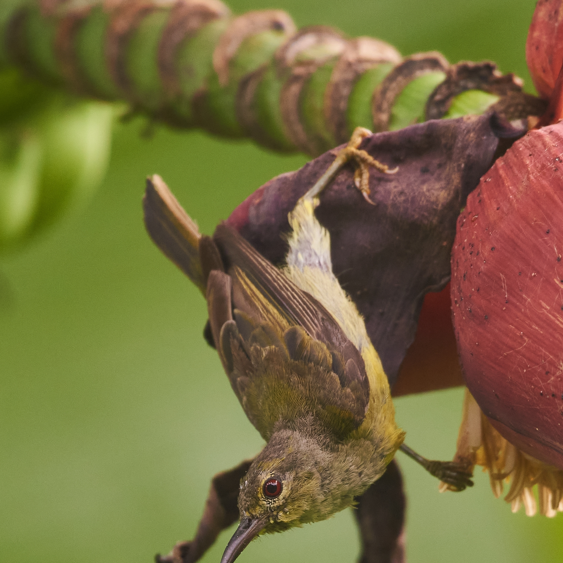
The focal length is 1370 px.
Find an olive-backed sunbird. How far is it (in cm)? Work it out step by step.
Location: (287, 372)
Endpoints: (298, 201), (309, 520)
Size in pixels = √((309 − 298)² + (520 − 201)²) = 319 px
True size ≈ 7.8 cm
Distance = focal length × true size / size in pixels = 1370 × 7.8 / 319 = 33.5 cm
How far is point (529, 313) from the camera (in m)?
0.30
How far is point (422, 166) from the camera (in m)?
0.34
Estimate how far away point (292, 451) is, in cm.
32.8
